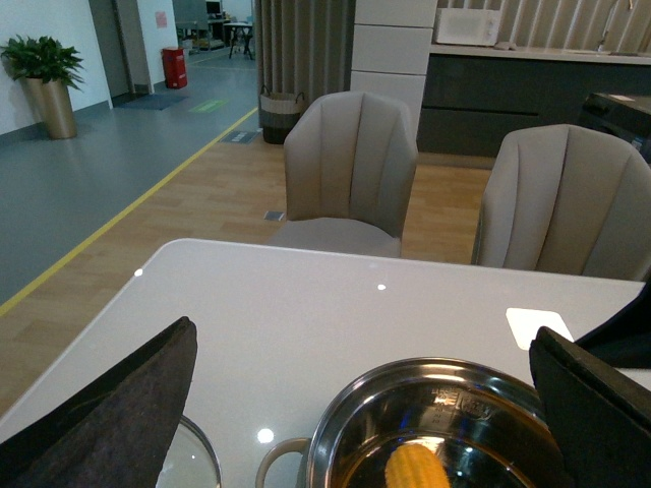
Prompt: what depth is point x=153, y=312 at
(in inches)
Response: About 25.6 in

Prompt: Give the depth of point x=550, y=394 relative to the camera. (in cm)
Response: About 9.1 cm

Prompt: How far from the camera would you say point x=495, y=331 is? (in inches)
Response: About 24.7 in

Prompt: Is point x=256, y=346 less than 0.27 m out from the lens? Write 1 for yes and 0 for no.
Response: 0

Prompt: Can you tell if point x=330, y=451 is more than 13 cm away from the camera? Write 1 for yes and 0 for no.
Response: 1

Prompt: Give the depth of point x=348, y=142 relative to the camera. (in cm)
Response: About 137.2 cm

